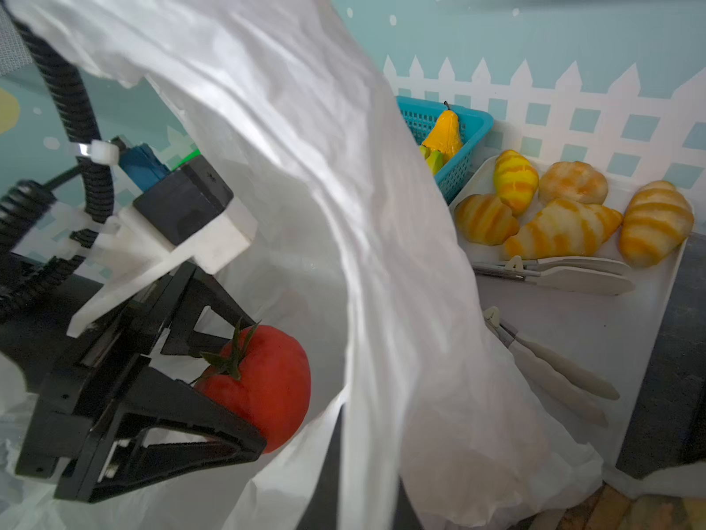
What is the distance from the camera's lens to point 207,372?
19.4cm

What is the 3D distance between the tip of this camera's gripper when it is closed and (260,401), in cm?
10.8

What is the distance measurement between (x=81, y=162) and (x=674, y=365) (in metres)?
0.467

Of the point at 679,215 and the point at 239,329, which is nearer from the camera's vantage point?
the point at 239,329

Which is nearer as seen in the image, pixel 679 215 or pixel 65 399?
pixel 65 399

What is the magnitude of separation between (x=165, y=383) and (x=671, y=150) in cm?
55.7

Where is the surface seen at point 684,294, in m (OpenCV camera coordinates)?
(0.364, 0.031, 0.317)

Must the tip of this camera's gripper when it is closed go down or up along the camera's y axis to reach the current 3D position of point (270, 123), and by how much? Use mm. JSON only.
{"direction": "up", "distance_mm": 72}

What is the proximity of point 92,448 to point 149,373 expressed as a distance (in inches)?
1.29

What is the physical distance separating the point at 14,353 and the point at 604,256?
0.515 metres

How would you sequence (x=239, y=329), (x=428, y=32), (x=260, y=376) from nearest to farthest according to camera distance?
(x=260, y=376) → (x=239, y=329) → (x=428, y=32)

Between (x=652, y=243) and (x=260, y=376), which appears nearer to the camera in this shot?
(x=260, y=376)

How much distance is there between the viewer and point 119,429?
134 millimetres

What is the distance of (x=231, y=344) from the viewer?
20.7 centimetres

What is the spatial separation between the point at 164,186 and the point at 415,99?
50.1 cm

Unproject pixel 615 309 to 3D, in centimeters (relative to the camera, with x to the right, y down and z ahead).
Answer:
(29.1, 4.6, 32.2)

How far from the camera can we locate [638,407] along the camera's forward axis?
27.4cm

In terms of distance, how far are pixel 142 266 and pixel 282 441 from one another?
0.417 ft

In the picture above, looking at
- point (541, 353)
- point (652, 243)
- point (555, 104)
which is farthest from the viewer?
point (555, 104)

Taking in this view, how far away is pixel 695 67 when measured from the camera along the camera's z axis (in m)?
0.296

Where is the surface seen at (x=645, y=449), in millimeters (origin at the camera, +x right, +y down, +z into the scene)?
(255, 150, 257)

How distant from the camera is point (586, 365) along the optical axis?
0.300 metres

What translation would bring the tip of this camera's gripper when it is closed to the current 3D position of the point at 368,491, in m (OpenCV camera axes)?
(0.002, -0.003, -0.033)

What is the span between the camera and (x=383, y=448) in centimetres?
7.1

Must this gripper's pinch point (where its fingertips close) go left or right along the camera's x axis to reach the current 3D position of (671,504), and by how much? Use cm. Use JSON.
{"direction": "right", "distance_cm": 16.7}

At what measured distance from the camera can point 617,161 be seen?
396 mm

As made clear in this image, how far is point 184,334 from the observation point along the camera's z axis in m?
0.220
